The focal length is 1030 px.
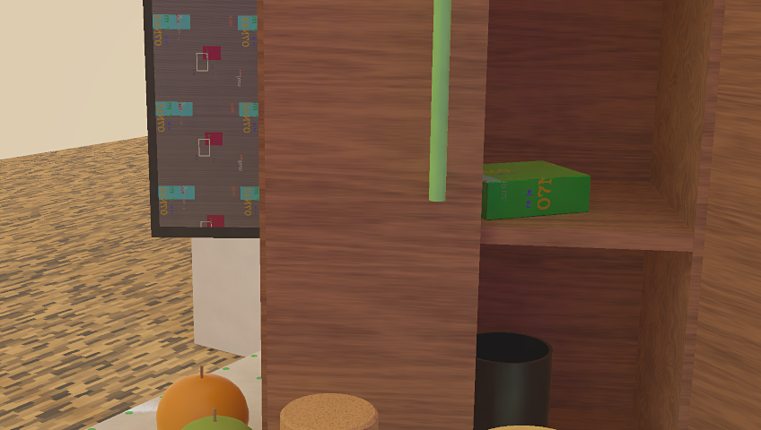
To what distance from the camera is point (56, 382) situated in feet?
8.91

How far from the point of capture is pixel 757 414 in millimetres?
677

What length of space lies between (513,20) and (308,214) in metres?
0.28

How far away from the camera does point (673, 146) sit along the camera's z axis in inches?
30.96

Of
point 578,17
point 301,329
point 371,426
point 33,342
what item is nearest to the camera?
point 371,426

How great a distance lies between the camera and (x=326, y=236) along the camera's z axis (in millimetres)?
712

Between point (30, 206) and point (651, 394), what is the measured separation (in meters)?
4.34

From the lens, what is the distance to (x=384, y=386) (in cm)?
73.2

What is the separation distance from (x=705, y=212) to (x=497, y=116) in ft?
0.78

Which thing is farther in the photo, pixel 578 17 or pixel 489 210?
pixel 578 17

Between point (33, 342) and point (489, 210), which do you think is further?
point (33, 342)

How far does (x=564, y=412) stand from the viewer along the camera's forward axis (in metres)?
0.93

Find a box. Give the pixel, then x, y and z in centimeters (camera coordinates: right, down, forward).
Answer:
[532, 190], at (10.9, -1.8, 74.0)

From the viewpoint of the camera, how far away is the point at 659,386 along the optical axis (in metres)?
0.81

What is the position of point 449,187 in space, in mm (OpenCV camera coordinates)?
(46, -19, 696)

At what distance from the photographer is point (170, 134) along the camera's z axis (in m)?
1.03

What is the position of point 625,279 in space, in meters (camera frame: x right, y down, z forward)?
(0.216, 0.057, 0.908)

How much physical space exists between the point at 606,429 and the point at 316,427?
1.212ft
